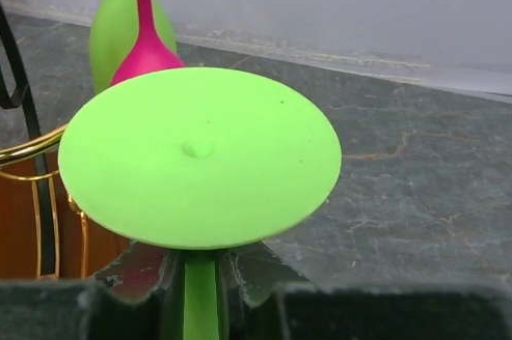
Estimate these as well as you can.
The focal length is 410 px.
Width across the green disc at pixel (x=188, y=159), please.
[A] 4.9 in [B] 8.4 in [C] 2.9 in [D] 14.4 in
C
